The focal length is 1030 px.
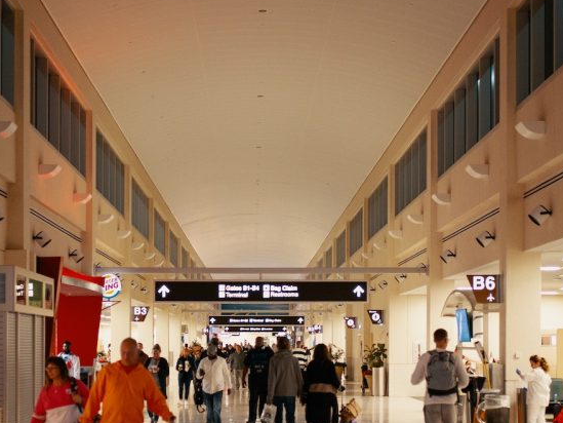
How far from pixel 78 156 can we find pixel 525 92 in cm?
1048

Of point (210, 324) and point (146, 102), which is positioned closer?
point (146, 102)

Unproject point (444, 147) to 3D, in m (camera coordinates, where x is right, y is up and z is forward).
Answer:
(3.67, 1.43, 23.35)

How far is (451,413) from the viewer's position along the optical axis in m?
10.9

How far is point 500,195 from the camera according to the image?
17.7 meters

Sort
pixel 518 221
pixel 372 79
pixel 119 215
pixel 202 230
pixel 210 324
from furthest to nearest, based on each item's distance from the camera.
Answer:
pixel 210 324 > pixel 202 230 > pixel 119 215 > pixel 372 79 > pixel 518 221

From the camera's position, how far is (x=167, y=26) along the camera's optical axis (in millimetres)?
19731

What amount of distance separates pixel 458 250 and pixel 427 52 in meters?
4.26

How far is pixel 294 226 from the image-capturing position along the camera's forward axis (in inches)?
2057

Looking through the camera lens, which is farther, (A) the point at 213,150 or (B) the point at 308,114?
(A) the point at 213,150

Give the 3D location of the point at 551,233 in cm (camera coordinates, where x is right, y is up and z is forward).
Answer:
(417, -34, 1595)

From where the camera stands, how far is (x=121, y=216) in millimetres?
29434

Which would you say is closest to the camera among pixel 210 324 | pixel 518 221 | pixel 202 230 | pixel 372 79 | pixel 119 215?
pixel 518 221

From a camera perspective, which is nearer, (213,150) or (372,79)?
(372,79)

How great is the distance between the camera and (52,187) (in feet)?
65.3

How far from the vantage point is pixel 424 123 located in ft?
83.2

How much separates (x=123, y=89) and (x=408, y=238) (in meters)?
9.13

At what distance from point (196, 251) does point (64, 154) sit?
41.1 meters

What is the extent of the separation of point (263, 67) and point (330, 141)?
27.8 feet

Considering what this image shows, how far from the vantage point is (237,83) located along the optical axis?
80.4 feet

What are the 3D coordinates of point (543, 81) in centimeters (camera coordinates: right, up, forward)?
(399, 197, 1588)

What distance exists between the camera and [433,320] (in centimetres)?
2471

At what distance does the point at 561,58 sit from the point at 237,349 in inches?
1362
